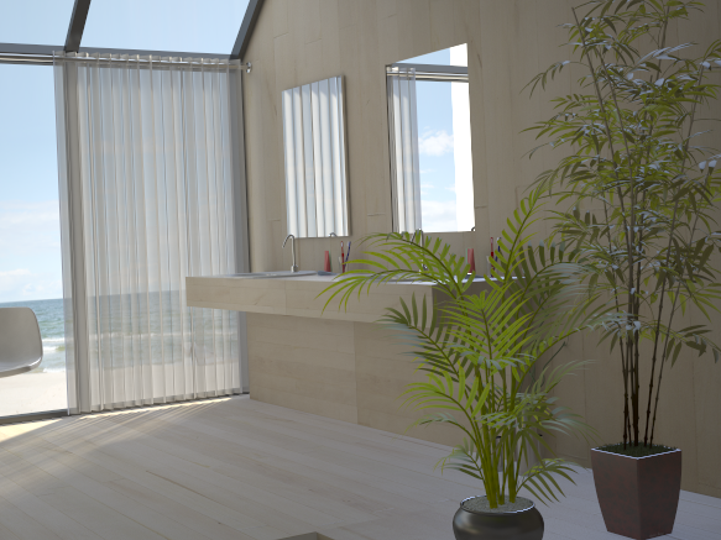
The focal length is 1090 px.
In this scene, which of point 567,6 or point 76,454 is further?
point 76,454

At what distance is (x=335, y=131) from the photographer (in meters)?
5.95

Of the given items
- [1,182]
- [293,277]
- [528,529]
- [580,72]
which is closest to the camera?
[528,529]

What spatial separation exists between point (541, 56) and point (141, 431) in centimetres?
281

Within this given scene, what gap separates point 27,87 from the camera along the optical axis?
52.1ft

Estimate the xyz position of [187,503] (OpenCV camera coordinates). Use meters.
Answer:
(-0.66, 0.89, 4.16)

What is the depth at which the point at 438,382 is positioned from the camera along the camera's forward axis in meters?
3.02

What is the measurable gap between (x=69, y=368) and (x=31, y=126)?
34.8ft

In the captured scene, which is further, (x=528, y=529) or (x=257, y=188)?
(x=257, y=188)

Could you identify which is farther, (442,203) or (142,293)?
(142,293)

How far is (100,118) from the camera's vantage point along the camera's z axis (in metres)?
6.23

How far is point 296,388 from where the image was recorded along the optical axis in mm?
6238

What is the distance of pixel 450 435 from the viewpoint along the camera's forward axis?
5073 millimetres

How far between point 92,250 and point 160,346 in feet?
2.34

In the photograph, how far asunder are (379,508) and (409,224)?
1840 millimetres

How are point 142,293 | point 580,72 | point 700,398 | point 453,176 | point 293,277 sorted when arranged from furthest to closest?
1. point 142,293
2. point 293,277
3. point 453,176
4. point 580,72
5. point 700,398

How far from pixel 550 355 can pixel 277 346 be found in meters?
2.14

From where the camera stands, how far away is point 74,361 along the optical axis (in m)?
6.17

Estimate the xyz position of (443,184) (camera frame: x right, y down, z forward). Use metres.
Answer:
(0.39, -0.41, 5.23)

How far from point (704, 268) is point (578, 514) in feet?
3.22

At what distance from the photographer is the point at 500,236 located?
4908mm

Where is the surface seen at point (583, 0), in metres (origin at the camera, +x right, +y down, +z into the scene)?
(0.89, -1.08, 4.40)

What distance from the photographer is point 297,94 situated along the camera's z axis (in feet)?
20.6
